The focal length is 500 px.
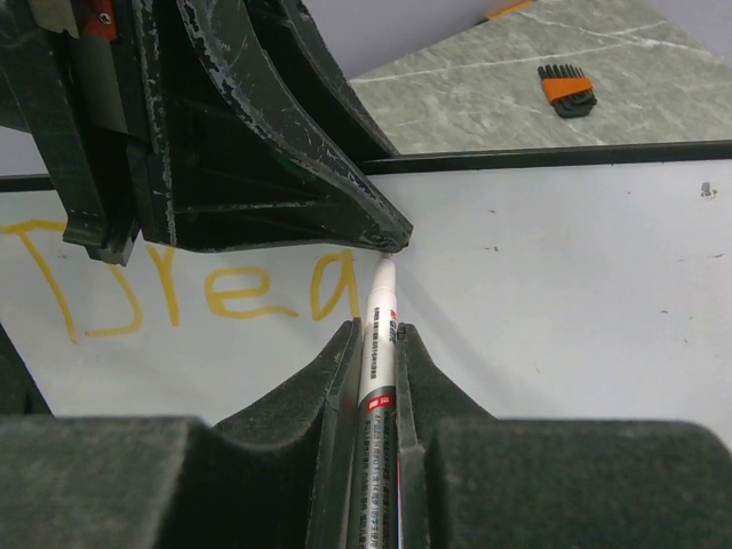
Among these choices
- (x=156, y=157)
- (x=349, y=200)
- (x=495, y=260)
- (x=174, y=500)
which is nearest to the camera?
(x=174, y=500)

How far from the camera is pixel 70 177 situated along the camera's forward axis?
0.125 metres

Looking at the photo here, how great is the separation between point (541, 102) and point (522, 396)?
0.413m

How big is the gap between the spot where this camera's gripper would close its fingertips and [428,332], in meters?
0.056

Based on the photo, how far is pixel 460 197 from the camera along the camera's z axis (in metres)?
0.173

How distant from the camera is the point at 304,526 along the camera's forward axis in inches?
2.45

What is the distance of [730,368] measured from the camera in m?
0.197

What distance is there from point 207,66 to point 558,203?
0.122 m

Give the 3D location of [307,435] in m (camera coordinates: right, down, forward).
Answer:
(-0.008, 0.022, 0.069)

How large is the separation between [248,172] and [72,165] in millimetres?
46

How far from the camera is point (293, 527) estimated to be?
0.205ft

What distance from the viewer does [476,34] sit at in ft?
1.951

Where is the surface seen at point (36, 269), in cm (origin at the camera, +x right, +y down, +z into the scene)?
(-12.9, -0.2, 20.3)

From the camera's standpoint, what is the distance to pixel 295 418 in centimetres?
8.1

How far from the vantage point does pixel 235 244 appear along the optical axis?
0.169 meters

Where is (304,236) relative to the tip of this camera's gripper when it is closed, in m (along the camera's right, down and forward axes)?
(-0.025, -0.031, 0.025)

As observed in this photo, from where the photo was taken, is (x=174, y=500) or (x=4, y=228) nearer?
(x=174, y=500)

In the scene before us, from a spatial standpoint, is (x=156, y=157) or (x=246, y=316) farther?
(x=246, y=316)

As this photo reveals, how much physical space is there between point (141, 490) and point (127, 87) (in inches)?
3.90

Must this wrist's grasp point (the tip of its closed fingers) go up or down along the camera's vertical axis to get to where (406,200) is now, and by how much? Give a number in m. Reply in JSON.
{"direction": "up", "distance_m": 0.044}

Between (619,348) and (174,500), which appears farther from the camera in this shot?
(619,348)

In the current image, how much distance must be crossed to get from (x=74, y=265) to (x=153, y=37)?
0.439 ft

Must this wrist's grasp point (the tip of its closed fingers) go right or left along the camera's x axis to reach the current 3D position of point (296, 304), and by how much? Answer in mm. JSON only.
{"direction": "left", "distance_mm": 31}

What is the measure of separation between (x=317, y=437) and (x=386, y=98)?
0.540 m

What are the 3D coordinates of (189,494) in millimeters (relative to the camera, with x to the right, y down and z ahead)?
(-13, 16, 37)

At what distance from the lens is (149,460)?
0.111 feet

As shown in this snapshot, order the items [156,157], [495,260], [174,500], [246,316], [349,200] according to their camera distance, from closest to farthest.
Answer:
1. [174,500]
2. [156,157]
3. [349,200]
4. [495,260]
5. [246,316]
